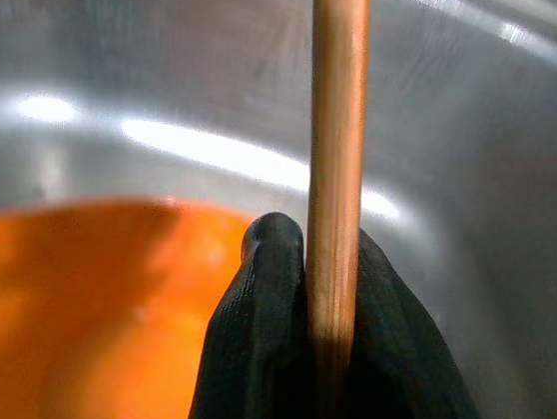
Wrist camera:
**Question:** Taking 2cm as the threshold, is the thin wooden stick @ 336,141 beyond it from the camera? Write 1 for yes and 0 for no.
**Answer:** 1

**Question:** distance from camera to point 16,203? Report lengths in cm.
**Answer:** 26.7cm

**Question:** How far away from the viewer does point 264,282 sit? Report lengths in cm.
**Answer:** 6.8cm

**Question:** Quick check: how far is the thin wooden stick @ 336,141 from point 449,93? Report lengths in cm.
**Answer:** 28.2cm

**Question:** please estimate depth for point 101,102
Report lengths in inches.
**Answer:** 11.8in

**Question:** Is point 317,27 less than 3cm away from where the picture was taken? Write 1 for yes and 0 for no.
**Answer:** 0

